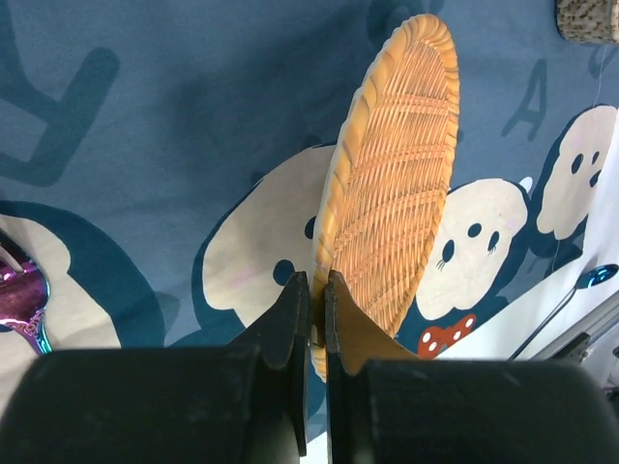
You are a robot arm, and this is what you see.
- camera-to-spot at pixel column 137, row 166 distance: 15.5 centimeters
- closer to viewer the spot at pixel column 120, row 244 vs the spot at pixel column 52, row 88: the spot at pixel column 52, row 88
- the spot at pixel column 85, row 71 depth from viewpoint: 13.3 centimeters
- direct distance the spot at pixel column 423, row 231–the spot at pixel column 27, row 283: 20.3 centimeters
